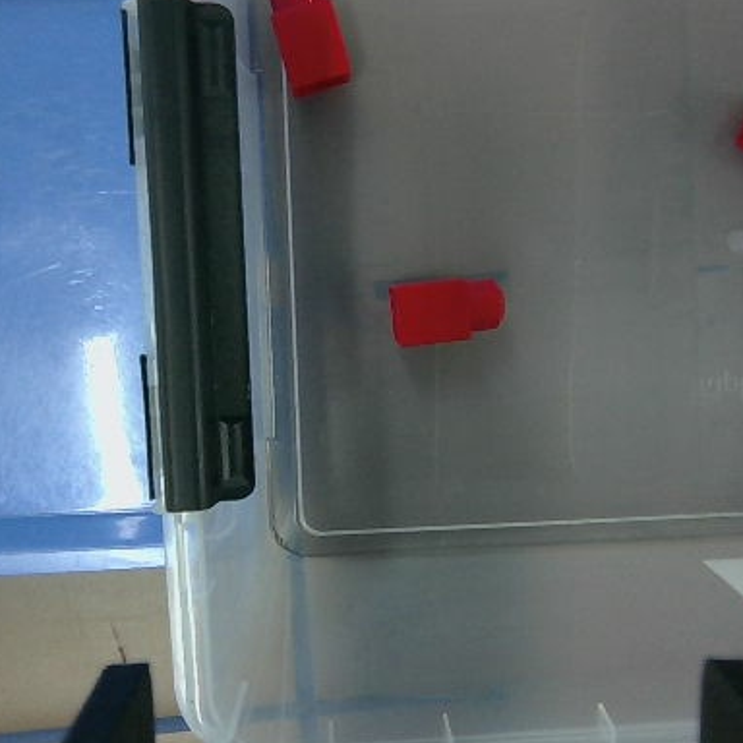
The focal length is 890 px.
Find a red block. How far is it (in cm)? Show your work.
Pixel: (312, 49)
Endpoints: (278, 38), (337, 21)
Apparent size = √((337 − 278)² + (38 − 21)²) = 61 px
Physical size ≈ 3.0 cm
Distance from the camera = focal length × physical size / apparent size = 890 × 3.0 / 61 = 43.8 cm
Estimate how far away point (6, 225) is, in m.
0.476
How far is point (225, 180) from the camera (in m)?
0.317
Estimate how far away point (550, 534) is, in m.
0.508
